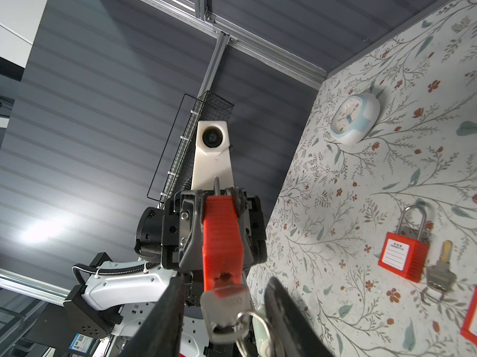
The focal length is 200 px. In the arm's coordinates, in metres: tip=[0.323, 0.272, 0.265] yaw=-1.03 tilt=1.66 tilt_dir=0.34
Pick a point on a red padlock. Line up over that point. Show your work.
Red padlock: at (403, 254)
Spot straight below the gripper: right of the picture
Gap right in the picture: about 0.022 m (measured in the arm's xy plane; from this camera angle, the point appears left of the landing spot)
Gap up in the picture: about 0.132 m
Picture right, in the arm's axes = (cos(yaw), sin(yaw)) = (cos(-1.03), sin(-1.03)) = (0.515, -0.857)
Picture up, in the arm's axes = (-sin(yaw), cos(yaw)) = (0.857, 0.515)
Move = gap right * picture right + gap up * picture up = 0.022 * (0.515, -0.857) + 0.132 * (0.857, 0.515) = (0.124, 0.049) m
New position = tip + move = (0.323, 0.272) + (0.124, 0.049) = (0.447, 0.321) m
Length of the move = sqrt(0.124^2 + 0.049^2) = 0.133 m
Lined up already (within 0.02 m)? 0.133 >= 0.02, so no
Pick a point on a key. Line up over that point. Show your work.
Key: at (441, 278)
Spot straight below the gripper: right of the picture
Gap right in the picture: about 0.024 m (measured in the arm's xy plane; from this camera angle, the point appears left of the landing spot)
Gap up in the picture: about 0.102 m
Picture right, in the arm's axes = (cos(yaw), sin(yaw)) = (cos(-1.03), sin(-1.03)) = (0.515, -0.857)
Picture up, in the arm's axes = (-sin(yaw), cos(yaw)) = (0.857, 0.515)
Move = gap right * picture right + gap up * picture up = 0.024 * (0.515, -0.857) + 0.102 * (0.857, 0.515) = (0.100, 0.032) m
New position = tip + move = (0.323, 0.272) + (0.100, 0.032) = (0.423, 0.304) m
Length of the move = sqrt(0.100^2 + 0.032^2) = 0.105 m
Lined up already (within 0.02 m)? 0.105 >= 0.02, so no
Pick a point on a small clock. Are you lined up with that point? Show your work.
Small clock: at (356, 116)
Spot straight below the gripper: right of the picture
Gap right in the picture: about 0.181 m (measured in the arm's xy plane; from this camera angle, the point appears left of the landing spot)
Gap up in the picture: about 0.329 m
Picture right, in the arm's axes = (cos(yaw), sin(yaw)) = (cos(-1.03), sin(-1.03)) = (0.515, -0.857)
Picture up, in the arm's axes = (-sin(yaw), cos(yaw)) = (0.857, 0.515)
Move = gap right * picture right + gap up * picture up = 0.181 * (0.515, -0.857) + 0.329 * (0.857, 0.515) = (0.375, 0.014) m
New position = tip + move = (0.323, 0.272) + (0.375, 0.014) = (0.698, 0.286) m
Length of the move = sqrt(0.375^2 + 0.014^2) = 0.375 m
Lined up (within 0.02 m)? 0.375 >= 0.02, so no
